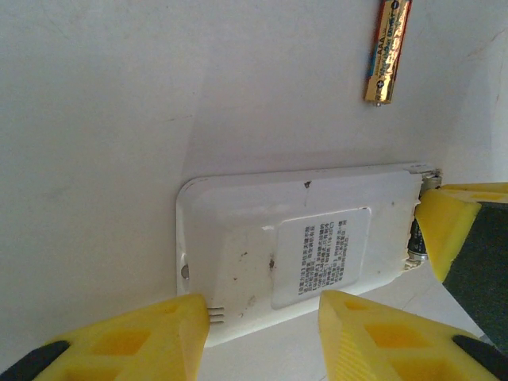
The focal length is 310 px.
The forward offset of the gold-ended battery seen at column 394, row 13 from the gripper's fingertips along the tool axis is 6 centimeters.
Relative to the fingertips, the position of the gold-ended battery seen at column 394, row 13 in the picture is higher.
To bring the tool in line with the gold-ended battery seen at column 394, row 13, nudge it right.
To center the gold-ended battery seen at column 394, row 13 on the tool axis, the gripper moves 5 centimeters to the right and 8 centimeters up.
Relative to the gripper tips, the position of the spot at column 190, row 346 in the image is lower.
